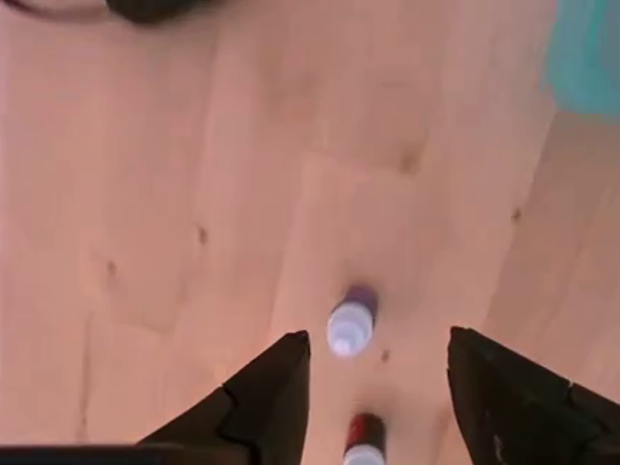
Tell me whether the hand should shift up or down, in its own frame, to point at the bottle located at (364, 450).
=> Down.
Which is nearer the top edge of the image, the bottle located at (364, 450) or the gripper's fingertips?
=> The gripper's fingertips.
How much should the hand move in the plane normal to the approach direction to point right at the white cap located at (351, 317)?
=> 0.2 cm to the left / 3.5 cm down.
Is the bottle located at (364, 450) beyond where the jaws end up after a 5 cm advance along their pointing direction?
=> Yes.
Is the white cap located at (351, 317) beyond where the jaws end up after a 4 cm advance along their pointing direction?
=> Yes.
